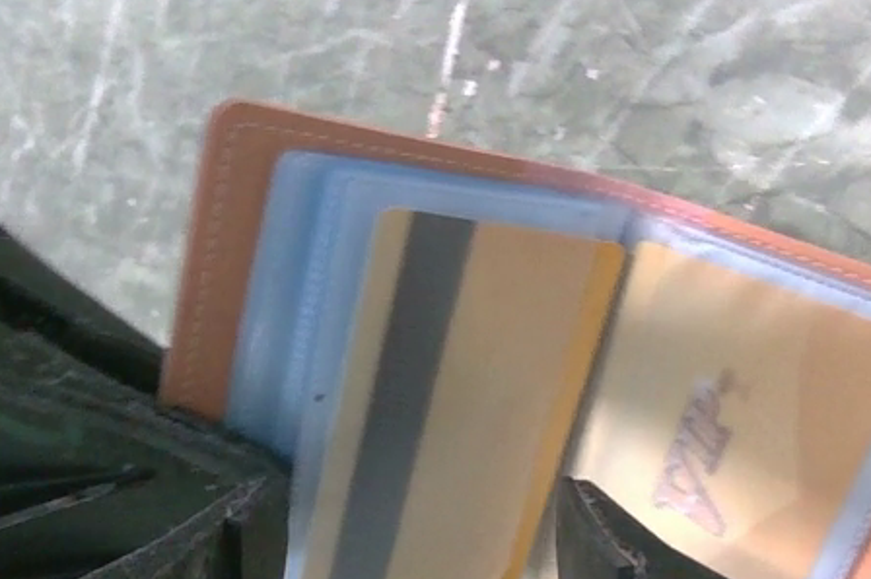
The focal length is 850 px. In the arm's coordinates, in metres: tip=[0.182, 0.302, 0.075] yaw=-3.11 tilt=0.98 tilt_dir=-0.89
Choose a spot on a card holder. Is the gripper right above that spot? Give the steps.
Card holder: pixel (220, 243)
Spot straight below the gripper: (614, 445)
Error right in the picture ≈ -0.020 m
Error up in the picture ≈ 0.045 m
Picture right, in the arm's axes = (cos(yaw), sin(yaw)) = (cos(-3.11), sin(-3.11)) = (-1.000, -0.032)
Picture up, in the arm's axes = (-sin(yaw), cos(yaw)) = (0.032, -1.000)
Move = error right × picture right + error up × picture up = -0.020 × (-1.000, -0.032) + 0.045 × (0.032, -1.000) = (0.021, -0.044) m
Goal = tip + move = (0.182, 0.302) + (0.021, -0.044) = (0.203, 0.258) m
Distance to move = √(0.021² + (-0.044)²) = 0.049 m
Lined up (within 0.02 m)? 0.049 ≥ 0.02, so no
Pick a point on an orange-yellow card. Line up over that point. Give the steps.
Orange-yellow card: pixel (527, 399)
Spot straight below the gripper: (614, 445)
Error right in the picture ≈ -0.007 m
Error up in the picture ≈ 0.013 m
Picture right, in the arm's axes = (cos(yaw), sin(yaw)) = (cos(-3.11), sin(-3.11)) = (-1.000, -0.032)
Picture up, in the arm's axes = (-sin(yaw), cos(yaw)) = (0.032, -1.000)
Move = error right × picture right + error up × picture up = -0.007 × (-1.000, -0.032) + 0.013 × (0.032, -1.000) = (0.007, -0.013) m
Goal = tip + move = (0.182, 0.302) + (0.007, -0.013) = (0.189, 0.289) m
Distance to move = √(0.007² + (-0.013)²) = 0.015 m
Already lined up (within 0.02 m)? 0.015 < 0.02, so yes
